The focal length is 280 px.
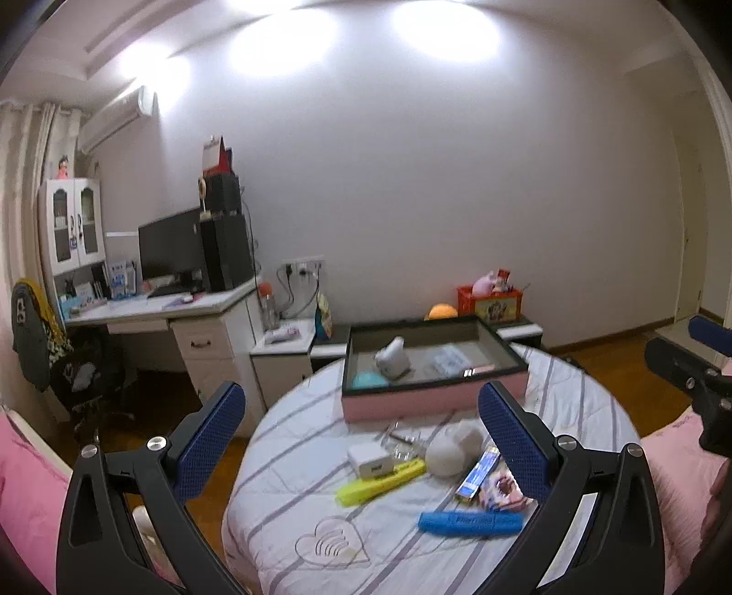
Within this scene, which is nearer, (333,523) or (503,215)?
(333,523)

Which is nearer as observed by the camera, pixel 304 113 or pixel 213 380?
pixel 213 380

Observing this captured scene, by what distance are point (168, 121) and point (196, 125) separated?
11.34 inches

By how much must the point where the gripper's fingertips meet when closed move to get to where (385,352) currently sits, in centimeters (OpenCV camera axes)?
(4.5, 5.1, 33.7)

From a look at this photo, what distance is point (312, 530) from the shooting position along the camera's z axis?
0.662ft

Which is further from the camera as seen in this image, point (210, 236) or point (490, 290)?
point (490, 290)

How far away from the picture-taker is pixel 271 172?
1380 millimetres

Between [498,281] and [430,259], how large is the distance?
0.41 m

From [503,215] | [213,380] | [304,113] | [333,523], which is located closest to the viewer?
[333,523]

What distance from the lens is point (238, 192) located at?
4.265 feet

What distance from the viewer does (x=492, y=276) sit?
1363mm

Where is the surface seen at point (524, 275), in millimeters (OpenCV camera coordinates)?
(995, -155, 1486)

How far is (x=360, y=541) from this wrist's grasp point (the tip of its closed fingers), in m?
0.19

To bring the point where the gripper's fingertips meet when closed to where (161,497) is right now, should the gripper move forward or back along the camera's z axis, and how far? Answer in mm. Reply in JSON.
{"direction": "back", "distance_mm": 90}

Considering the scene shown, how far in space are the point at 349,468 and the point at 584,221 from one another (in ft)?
6.55

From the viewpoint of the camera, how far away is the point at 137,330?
1.07 meters

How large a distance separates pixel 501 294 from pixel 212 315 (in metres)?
1.36

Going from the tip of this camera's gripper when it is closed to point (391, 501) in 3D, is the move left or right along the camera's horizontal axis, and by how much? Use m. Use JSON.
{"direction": "right", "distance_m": 0.034}

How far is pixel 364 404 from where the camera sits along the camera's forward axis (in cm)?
36.3

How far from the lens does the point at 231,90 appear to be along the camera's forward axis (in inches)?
48.38

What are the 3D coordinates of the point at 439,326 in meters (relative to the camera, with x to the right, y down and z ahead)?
(0.168, 0.051, 0.566)

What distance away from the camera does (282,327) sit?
1.50m

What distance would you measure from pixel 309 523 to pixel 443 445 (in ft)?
0.53

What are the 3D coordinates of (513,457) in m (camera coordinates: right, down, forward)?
(0.051, 0.052, 0.073)

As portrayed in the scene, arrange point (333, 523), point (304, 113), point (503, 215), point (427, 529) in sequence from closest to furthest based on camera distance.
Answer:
point (427, 529), point (333, 523), point (304, 113), point (503, 215)

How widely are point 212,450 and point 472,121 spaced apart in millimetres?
1733

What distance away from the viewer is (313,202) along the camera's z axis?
1.42 meters
